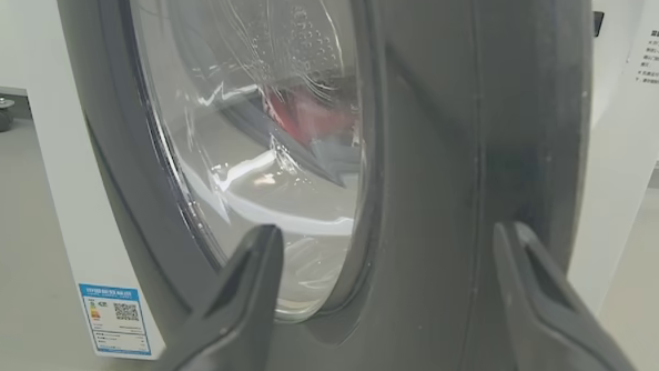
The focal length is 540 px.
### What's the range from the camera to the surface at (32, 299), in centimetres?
~76.3 centimetres

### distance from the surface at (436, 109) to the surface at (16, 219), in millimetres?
~956 millimetres

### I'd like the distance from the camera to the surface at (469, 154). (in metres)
~0.122 metres

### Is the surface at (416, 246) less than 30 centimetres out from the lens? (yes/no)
Yes

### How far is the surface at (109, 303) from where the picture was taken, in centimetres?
~60.4 centimetres

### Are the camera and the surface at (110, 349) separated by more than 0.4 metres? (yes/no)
Yes

